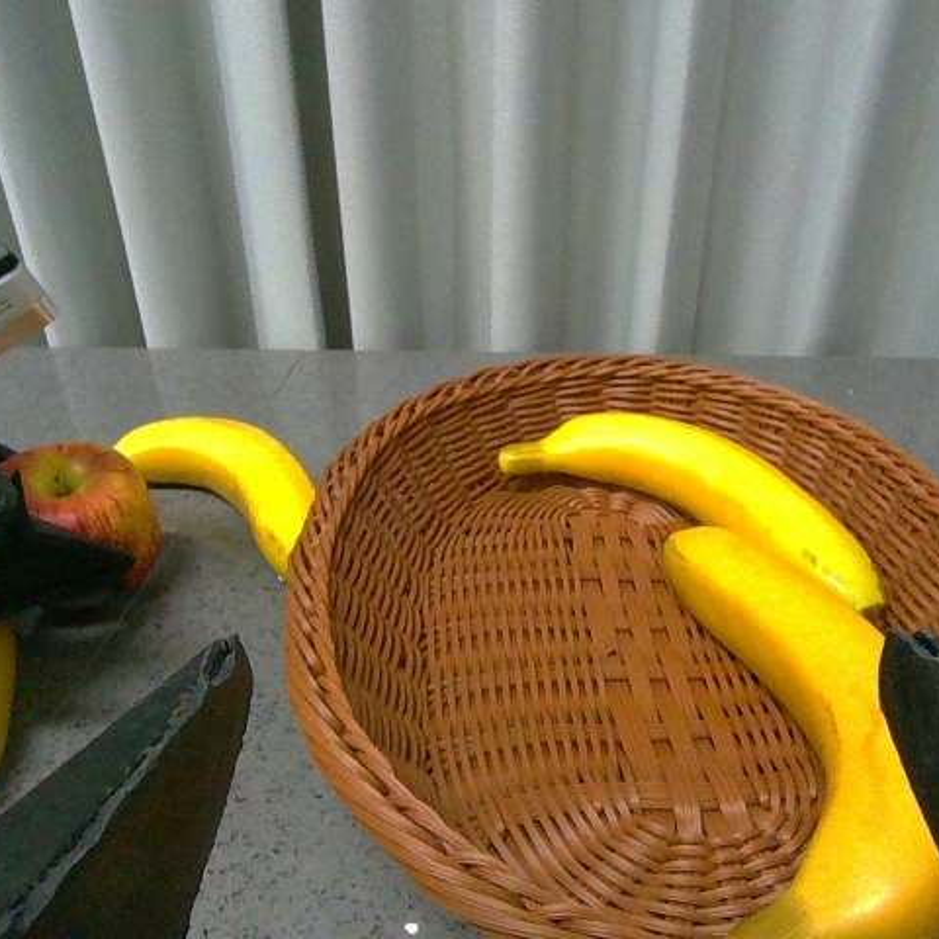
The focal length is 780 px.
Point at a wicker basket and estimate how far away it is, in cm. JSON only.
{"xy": [519, 713], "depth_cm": 28.8}
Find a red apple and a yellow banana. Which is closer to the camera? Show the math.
Red apple: pixel (83, 488), depth ≈ 33.5 cm
Yellow banana: pixel (683, 464), depth ≈ 38.4 cm
Compare the depths: 33.5 < 38.4
Answer: red apple
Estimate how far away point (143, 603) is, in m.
0.359
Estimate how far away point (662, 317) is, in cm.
64.4
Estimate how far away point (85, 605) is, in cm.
35.6
